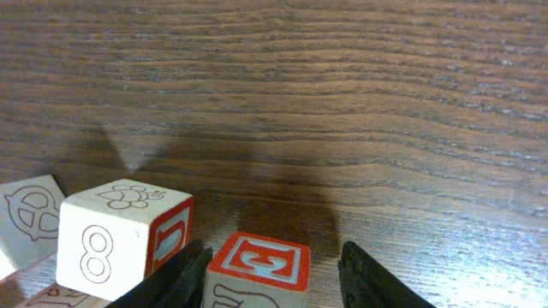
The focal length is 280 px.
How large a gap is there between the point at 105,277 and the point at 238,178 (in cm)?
5.3

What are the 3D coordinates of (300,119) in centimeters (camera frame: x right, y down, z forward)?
(1.0, -1.2, 10.1)

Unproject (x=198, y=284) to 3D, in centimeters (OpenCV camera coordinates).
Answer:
(-2.3, 4.1, 8.5)

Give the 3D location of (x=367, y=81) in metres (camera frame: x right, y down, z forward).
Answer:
(0.033, -0.025, 0.096)

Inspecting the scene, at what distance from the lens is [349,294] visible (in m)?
0.08

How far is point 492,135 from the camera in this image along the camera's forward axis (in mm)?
91

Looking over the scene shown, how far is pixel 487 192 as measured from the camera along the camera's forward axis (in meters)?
0.09

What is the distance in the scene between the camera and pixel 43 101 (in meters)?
0.12

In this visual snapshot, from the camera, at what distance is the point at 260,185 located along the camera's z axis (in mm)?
106

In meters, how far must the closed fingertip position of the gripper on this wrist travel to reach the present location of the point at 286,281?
0.02

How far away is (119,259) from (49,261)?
0.07m

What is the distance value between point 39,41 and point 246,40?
0.292 feet

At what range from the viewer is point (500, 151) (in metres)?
0.09

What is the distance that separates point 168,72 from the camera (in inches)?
4.22

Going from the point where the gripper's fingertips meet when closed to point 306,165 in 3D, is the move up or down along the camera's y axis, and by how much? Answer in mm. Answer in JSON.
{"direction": "up", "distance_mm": 30}

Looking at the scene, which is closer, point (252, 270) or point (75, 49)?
point (252, 270)

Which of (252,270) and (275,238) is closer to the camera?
(252,270)

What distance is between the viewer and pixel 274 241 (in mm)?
100

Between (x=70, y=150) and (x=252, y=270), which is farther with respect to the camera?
(x=70, y=150)

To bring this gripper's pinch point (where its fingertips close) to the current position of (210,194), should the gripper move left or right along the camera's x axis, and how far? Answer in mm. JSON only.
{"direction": "left", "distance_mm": 24}

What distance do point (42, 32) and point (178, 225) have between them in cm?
10.0

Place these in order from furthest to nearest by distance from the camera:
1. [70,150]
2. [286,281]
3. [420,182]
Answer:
[70,150], [420,182], [286,281]

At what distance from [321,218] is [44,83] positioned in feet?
0.42

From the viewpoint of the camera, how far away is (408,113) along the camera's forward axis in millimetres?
95

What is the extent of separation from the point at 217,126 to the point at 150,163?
33 millimetres

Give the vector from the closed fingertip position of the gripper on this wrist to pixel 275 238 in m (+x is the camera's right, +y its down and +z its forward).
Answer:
(0.002, -0.002, 0.012)

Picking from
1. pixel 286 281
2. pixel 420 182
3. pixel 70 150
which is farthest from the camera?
pixel 70 150
